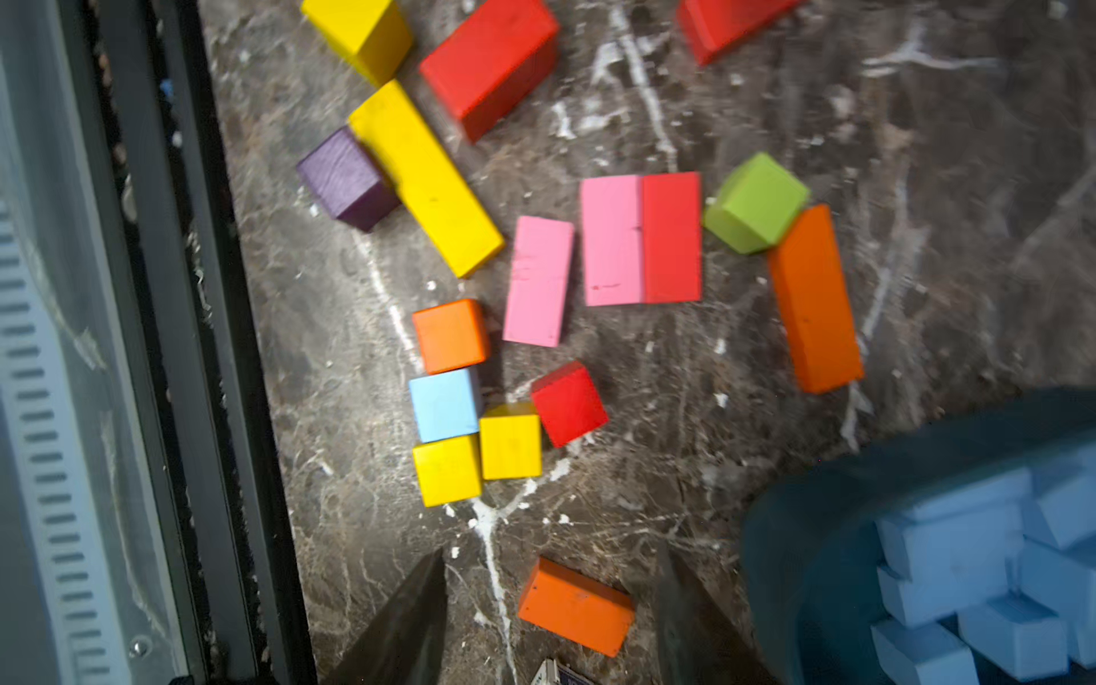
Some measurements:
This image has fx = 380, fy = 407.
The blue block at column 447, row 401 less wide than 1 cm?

No

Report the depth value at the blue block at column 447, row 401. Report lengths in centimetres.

18.6 cm

